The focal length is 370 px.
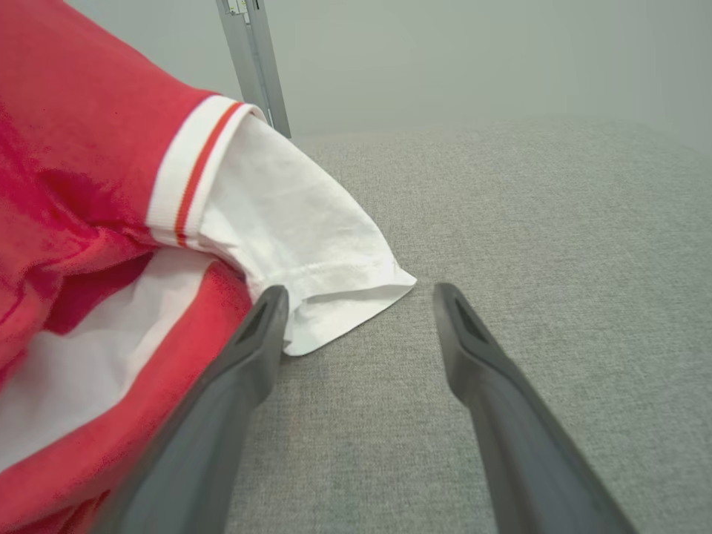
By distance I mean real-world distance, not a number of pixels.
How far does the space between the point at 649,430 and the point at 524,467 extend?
12.2cm

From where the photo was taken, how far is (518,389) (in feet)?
0.253

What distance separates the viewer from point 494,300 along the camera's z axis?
19.5 cm

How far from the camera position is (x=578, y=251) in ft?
0.719

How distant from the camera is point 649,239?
225mm

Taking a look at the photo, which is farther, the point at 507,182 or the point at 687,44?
the point at 687,44

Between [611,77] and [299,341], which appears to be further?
[611,77]

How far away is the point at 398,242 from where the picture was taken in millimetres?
233

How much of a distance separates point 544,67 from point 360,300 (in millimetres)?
608

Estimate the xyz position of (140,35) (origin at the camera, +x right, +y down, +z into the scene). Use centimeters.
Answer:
(-34.8, -37.4, 56.5)

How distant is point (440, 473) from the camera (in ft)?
0.455

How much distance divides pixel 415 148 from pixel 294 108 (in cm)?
40.4

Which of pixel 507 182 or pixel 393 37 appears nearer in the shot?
pixel 507 182

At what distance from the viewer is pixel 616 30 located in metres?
0.554

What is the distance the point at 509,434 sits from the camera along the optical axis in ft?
0.231

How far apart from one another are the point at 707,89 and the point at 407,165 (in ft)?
2.260

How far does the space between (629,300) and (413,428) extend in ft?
0.442

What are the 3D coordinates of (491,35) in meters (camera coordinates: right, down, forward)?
(0.210, -0.360, 0.561)

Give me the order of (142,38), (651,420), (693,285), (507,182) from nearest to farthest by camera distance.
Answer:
(651,420) → (693,285) → (507,182) → (142,38)

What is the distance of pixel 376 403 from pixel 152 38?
0.685m

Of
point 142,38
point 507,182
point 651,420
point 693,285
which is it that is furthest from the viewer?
point 142,38

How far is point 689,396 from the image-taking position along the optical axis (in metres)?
0.153

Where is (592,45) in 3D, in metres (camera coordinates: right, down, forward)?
(0.375, -0.351, 0.569)
